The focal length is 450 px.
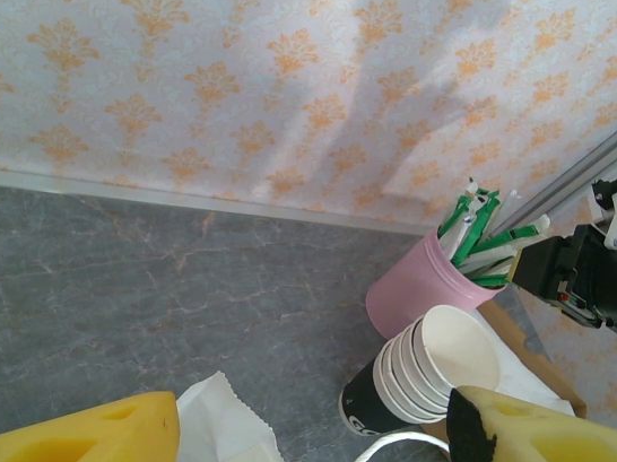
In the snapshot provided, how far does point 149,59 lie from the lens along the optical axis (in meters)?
0.449

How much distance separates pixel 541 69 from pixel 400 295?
1.118 feet

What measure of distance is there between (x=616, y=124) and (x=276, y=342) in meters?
0.622

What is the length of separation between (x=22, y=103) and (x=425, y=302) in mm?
492

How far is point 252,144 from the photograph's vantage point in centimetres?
56.9

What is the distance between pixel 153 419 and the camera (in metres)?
0.081

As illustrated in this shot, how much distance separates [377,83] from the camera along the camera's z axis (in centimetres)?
53.7

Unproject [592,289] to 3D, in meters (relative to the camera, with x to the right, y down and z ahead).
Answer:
(0.231, 0.048, 0.358)

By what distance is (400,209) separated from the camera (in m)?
0.760

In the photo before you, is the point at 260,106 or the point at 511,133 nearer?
the point at 260,106

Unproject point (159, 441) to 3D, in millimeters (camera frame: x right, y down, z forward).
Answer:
(-29, 41, 84)

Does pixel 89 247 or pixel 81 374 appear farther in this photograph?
pixel 89 247

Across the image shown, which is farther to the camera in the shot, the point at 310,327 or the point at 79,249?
the point at 310,327

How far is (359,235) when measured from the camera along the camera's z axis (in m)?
0.695

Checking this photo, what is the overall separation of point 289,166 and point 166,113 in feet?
0.596

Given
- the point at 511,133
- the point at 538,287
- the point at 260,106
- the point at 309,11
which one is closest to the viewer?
the point at 538,287

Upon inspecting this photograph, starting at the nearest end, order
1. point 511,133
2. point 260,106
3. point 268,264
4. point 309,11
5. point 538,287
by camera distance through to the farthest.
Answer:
point 538,287 → point 309,11 → point 260,106 → point 268,264 → point 511,133

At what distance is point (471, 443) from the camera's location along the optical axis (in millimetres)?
79

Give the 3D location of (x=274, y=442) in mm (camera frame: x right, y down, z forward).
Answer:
(-14, 87, 179)

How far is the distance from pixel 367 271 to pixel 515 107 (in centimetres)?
30.7

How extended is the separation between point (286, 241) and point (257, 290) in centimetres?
9.8

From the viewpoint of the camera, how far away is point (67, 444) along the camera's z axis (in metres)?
0.071

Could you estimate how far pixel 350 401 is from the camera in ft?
1.556
